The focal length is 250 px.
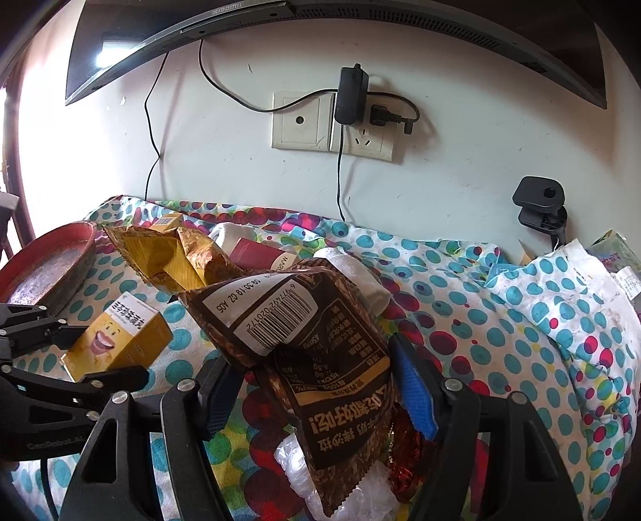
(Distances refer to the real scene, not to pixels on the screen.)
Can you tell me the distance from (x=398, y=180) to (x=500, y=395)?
0.29 meters

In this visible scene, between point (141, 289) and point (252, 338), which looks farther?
point (141, 289)

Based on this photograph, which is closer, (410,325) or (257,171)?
(410,325)

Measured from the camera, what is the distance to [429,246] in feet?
1.12

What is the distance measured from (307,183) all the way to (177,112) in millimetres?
276

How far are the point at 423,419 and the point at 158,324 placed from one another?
0.16 meters

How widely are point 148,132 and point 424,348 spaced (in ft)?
1.83

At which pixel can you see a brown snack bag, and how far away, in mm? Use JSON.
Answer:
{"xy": [320, 352], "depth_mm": 99}

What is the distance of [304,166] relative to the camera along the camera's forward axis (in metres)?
0.33

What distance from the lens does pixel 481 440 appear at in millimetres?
118

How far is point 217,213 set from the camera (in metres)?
0.38

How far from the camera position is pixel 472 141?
0.25m

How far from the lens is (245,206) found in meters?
0.37

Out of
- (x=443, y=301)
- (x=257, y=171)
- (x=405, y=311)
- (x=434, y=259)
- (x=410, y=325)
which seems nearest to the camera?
(x=410, y=325)

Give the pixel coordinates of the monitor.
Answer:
[320,10]

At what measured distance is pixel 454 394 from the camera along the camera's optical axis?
6.6cm

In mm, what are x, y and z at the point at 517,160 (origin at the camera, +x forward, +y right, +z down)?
(241, 284, -160)

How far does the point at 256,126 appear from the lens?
1.011ft

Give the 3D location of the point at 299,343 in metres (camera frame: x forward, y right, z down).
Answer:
(0.094, -0.008, 0.028)
